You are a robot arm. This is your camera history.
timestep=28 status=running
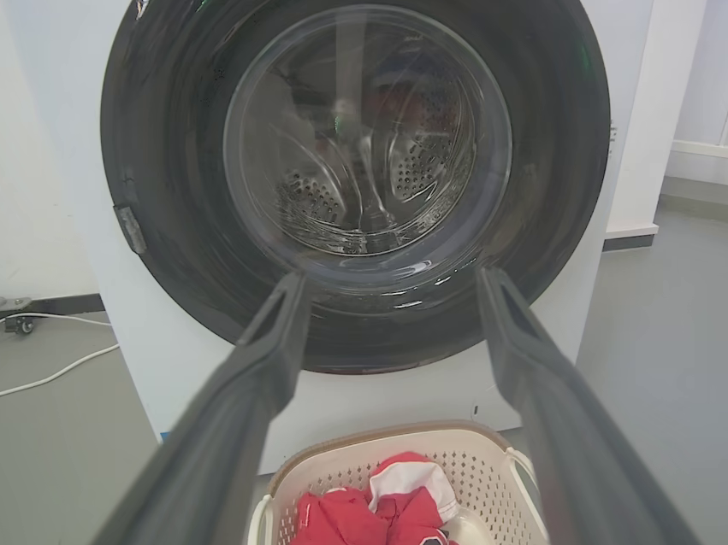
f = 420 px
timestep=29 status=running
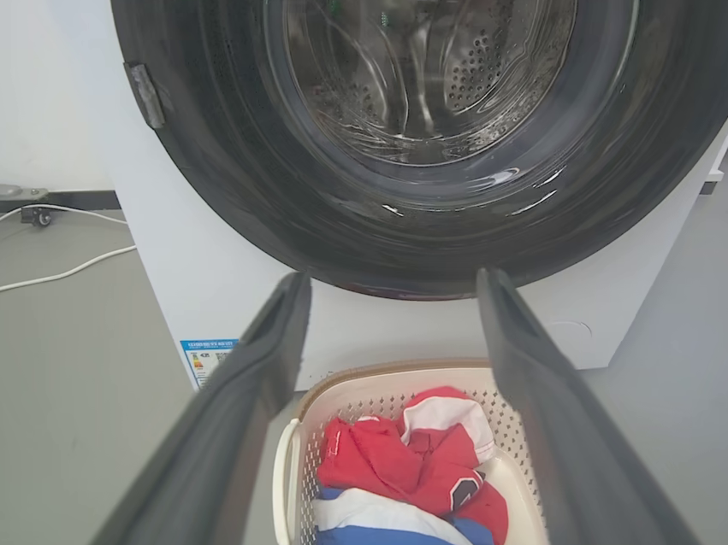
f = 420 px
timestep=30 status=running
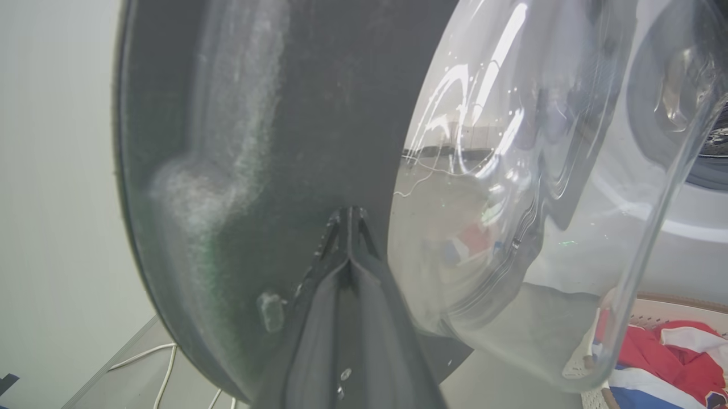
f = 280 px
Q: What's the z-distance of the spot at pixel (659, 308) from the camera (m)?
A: The photo places the spot at pixel (659, 308) at a depth of 0.422 m.
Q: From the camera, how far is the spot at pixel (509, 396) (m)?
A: The estimated depth of the spot at pixel (509, 396) from the camera is 0.494 m.
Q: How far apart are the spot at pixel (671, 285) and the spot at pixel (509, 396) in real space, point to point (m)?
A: A straight line from the spot at pixel (671, 285) to the spot at pixel (509, 396) would be 0.344 m long.
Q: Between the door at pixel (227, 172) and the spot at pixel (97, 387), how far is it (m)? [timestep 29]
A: Between the spot at pixel (97, 387) and the door at pixel (227, 172), the distance is 0.493 m.
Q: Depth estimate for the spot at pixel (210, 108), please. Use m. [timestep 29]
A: Along the camera's viewing axis, the spot at pixel (210, 108) is 0.337 m out.
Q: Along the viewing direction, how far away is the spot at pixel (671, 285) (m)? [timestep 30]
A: From where the picture was taken, the spot at pixel (671, 285) is about 0.450 m away.
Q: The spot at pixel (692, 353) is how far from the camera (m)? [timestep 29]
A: The spot at pixel (692, 353) is at a depth of 0.674 m.
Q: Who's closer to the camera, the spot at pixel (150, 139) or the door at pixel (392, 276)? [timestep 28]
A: Depth-wise, of the spot at pixel (150, 139) and the door at pixel (392, 276), the nearer is the spot at pixel (150, 139).
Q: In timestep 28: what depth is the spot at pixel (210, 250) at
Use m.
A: The estimated depth of the spot at pixel (210, 250) from the camera is 0.449 m.
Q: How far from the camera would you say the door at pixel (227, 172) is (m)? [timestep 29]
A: The door at pixel (227, 172) is at a depth of 0.366 m.
